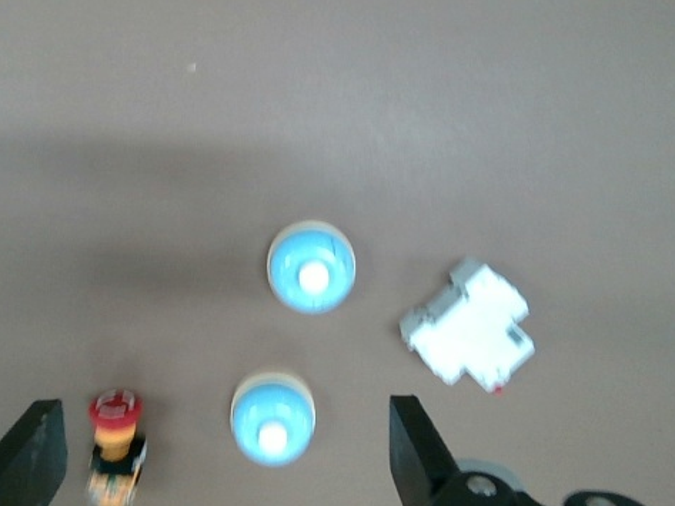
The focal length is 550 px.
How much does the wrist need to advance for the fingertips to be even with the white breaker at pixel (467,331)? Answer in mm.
207 mm

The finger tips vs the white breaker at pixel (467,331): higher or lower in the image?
lower

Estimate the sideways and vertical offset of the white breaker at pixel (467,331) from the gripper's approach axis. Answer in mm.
right: 152 mm, then down: 50 mm

